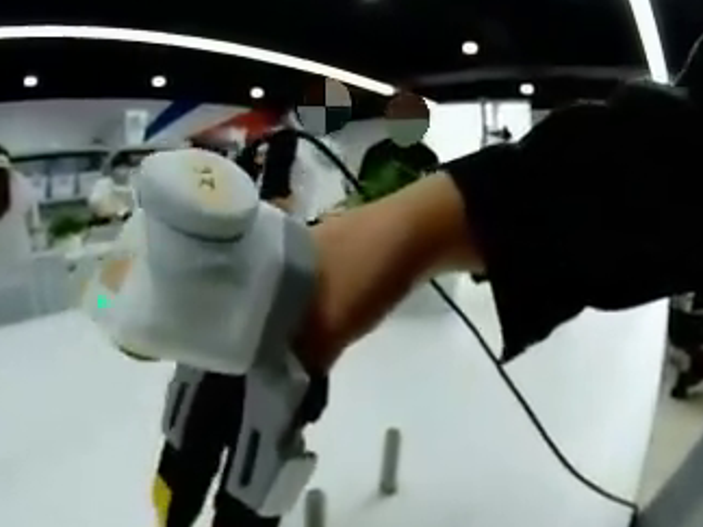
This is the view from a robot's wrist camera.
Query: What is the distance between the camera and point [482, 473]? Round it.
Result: 37 cm
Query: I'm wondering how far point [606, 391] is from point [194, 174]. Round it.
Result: 63 cm
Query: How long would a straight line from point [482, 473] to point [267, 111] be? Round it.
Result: 579 cm
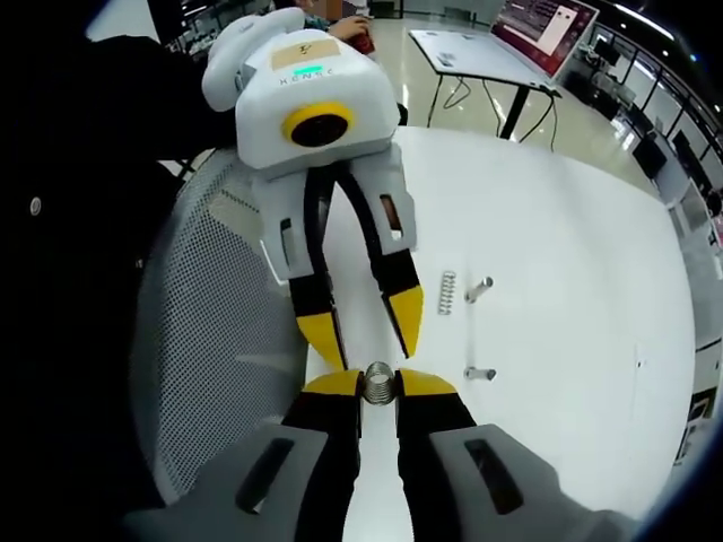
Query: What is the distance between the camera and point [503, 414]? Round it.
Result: 21 cm
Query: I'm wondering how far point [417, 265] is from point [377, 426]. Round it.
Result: 20 cm
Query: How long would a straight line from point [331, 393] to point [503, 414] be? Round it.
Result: 25 cm
